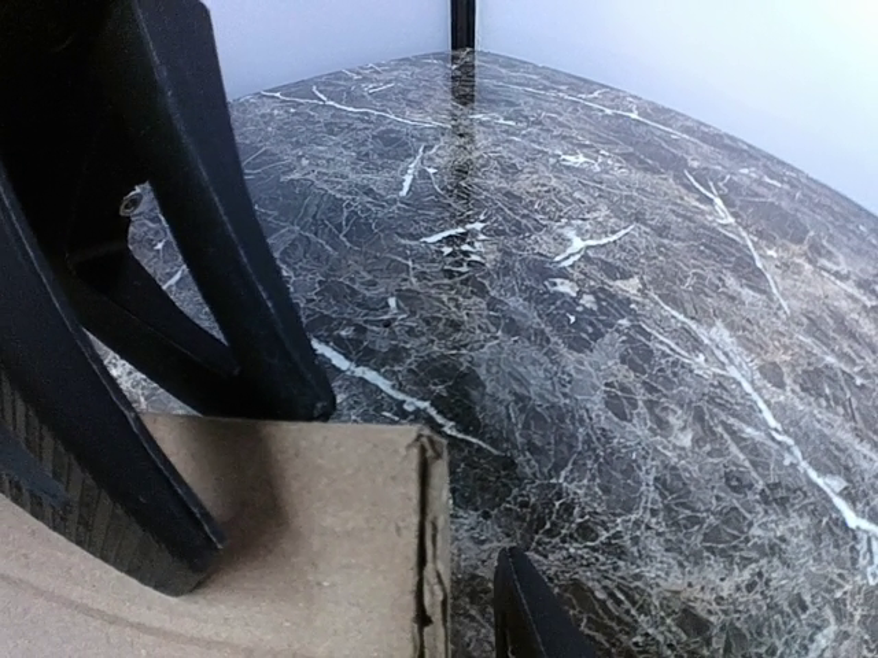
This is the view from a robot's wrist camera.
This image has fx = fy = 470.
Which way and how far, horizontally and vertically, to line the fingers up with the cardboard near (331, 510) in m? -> Left: 0.011 metres / up: 0.046 metres.
